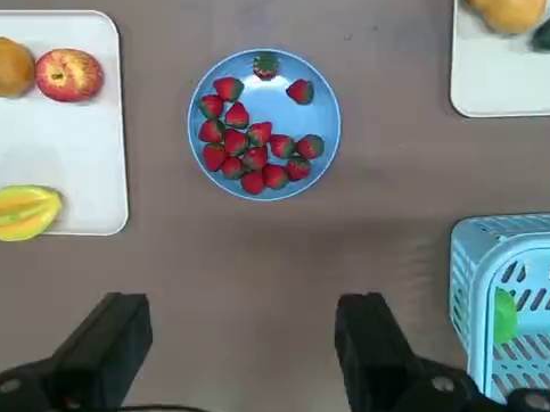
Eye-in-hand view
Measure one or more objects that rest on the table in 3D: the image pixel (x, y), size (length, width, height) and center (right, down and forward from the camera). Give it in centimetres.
blue bowl: [264, 100]; [19.6, 19.3, 1.9]; [-1.5, -10.7, 57.9] cm

